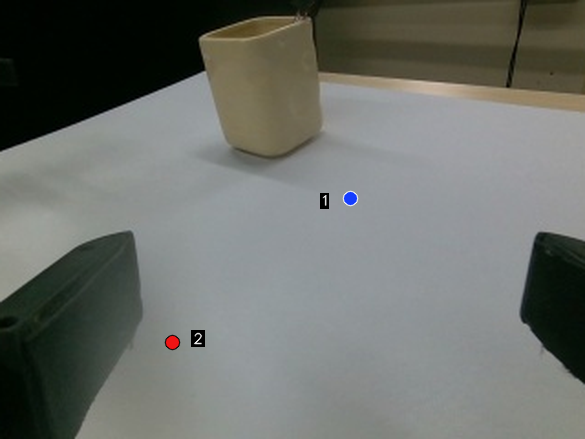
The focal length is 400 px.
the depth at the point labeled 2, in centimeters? About 21.5cm from the camera.
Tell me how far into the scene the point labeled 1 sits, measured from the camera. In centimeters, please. Its depth is about 30.2cm.
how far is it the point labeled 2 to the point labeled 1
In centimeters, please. Looks like 16.2cm.
